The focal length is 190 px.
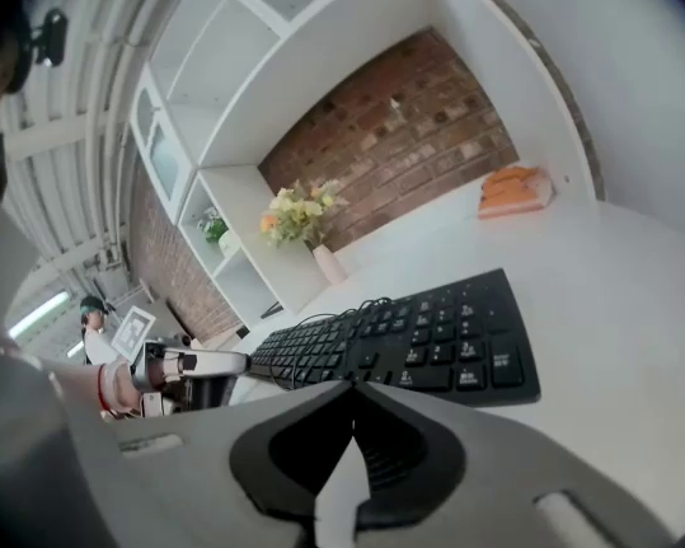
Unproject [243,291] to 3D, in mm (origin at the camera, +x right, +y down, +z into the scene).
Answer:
(-391, 67, 716)

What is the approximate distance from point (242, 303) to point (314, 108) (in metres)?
0.754

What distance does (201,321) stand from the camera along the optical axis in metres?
1.660

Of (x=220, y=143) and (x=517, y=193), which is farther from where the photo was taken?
(x=220, y=143)

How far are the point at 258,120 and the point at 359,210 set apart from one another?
418mm

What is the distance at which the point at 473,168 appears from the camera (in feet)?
1.535

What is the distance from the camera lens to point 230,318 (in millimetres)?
1360

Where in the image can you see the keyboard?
(417,335)

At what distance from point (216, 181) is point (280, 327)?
18.45 inches

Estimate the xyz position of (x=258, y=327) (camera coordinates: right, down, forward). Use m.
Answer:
(-0.308, 0.192, 0.661)

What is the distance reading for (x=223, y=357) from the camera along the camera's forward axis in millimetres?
194

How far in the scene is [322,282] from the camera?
0.687 meters

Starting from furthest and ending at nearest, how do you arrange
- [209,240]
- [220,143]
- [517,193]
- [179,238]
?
1. [179,238]
2. [209,240]
3. [220,143]
4. [517,193]

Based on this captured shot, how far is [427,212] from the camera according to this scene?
492mm

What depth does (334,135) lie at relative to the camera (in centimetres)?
57.8

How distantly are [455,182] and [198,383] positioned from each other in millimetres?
738

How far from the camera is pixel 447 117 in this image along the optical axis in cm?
43.3

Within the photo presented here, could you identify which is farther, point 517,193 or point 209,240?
point 209,240
